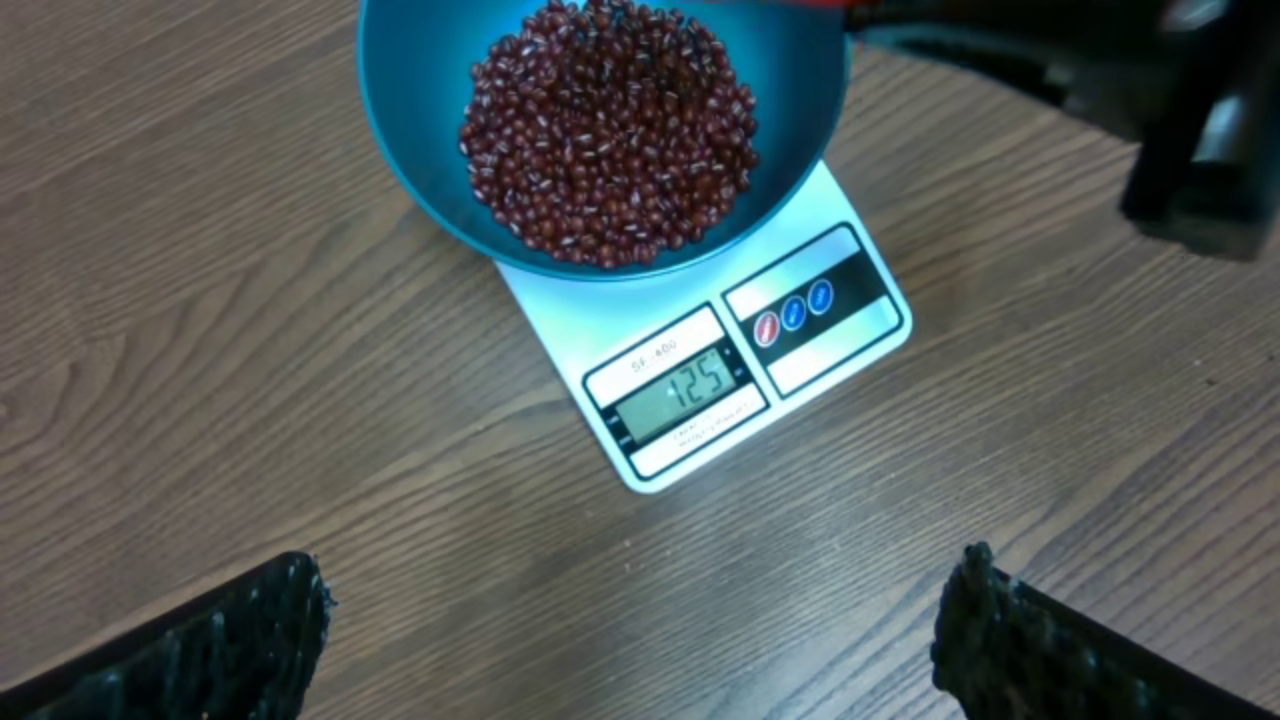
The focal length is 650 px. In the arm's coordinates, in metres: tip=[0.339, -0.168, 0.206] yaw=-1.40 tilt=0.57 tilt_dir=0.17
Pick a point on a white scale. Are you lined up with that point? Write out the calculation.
White scale: pixel (701, 349)
Spot straight below the gripper: (640, 488)
Gap right in the picture: about 0.027 m
Gap up in the picture: about 0.062 m
Picture right, in the arm's axes = (cos(yaw), sin(yaw)) = (cos(-1.40), sin(-1.40)) = (0.170, -0.985)
Picture up, in the arm's axes = (-sin(yaw), cos(yaw)) = (0.985, 0.170)
Move = gap right * picture right + gap up * picture up = 0.027 * (0.170, -0.985) + 0.062 * (0.985, 0.170) = (0.066, -0.016) m
Goal = tip + move = (0.339, -0.168) + (0.066, -0.016) = (0.405, -0.184) m
Length of the move = sqrt(0.066^2 + (-0.016)^2) = 0.068 m
Lined up (within 0.02 m)? 0.068 >= 0.02, so no
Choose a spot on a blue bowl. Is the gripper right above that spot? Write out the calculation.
Blue bowl: pixel (425, 37)
Spot straight below the gripper: (640, 488)
Gap right in the picture: about -0.084 m
Gap up in the picture: about 0.174 m
Picture right, in the arm's axes = (cos(yaw), sin(yaw)) = (cos(-1.40), sin(-1.40)) = (0.170, -0.985)
Picture up, in the arm's axes = (-sin(yaw), cos(yaw)) = (0.985, 0.170)
Move = gap right * picture right + gap up * picture up = -0.084 * (0.170, -0.985) + 0.174 * (0.985, 0.170) = (0.157, 0.112) m
Goal = tip + move = (0.339, -0.168) + (0.157, 0.112) = (0.496, -0.056) m
Length of the move = sqrt(0.157^2 + 0.112^2) = 0.193 m
Lined up (within 0.02 m)? 0.193 >= 0.02, so no
